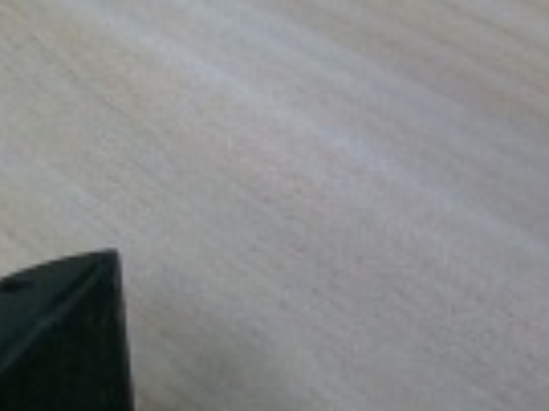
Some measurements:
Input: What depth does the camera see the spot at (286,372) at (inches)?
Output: 4.1 in
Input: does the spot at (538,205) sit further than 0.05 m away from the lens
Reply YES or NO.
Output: YES
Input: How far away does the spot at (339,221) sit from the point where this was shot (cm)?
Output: 11.3 cm
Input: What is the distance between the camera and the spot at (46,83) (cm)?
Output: 13.0 cm
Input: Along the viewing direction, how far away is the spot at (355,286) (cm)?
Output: 10.8 cm
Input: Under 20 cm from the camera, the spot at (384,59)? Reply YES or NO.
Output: YES
